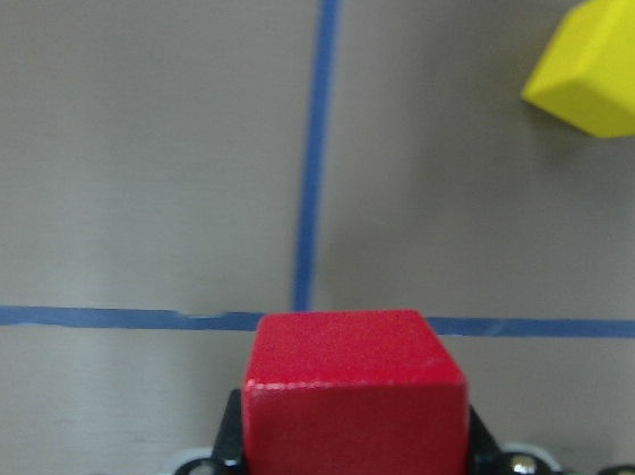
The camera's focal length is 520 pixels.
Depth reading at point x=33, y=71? Roughly 24.9 cm from the viewpoint.
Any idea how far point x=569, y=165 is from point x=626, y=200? About 3.8 cm.
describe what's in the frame A red block sits at the bottom center by the gripper, with part of a yellow block at the top right, on a greyish surface marked with blue lines.
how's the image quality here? The image is a bit soft and blurry.
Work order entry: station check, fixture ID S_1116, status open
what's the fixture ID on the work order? S_1116
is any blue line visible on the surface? Yes, there are blue lines on the surface.
